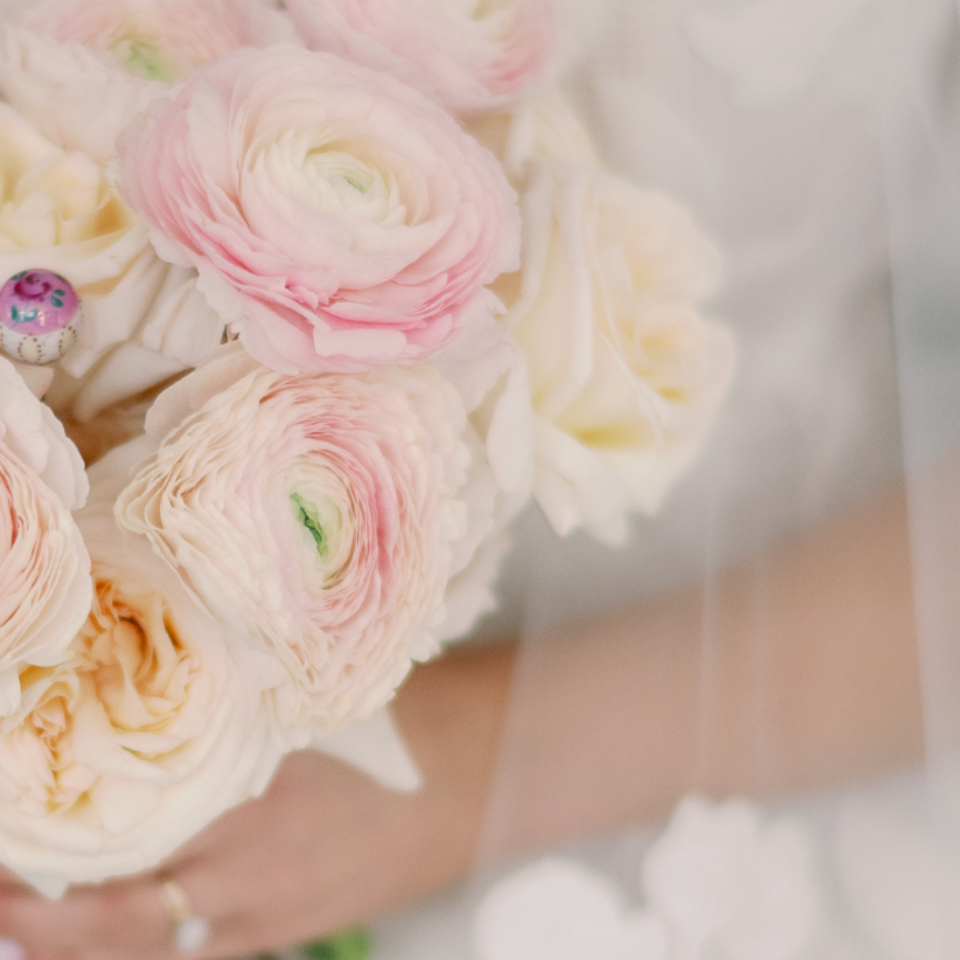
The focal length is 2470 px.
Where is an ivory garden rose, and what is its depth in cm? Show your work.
Pixel: (607, 349)
Endpoints: (602, 542), (616, 178)
Span in the image = √((616 − 602)² + (542 − 178)²) = 364 px
Real span ≈ 7.2 cm
Depth = focal length × real span ÷ span in the image = 2470 × 7.2 ÷ 364 = 48.9 cm
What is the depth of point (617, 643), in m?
0.563
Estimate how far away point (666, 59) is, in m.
0.570
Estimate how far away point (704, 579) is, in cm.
55.3
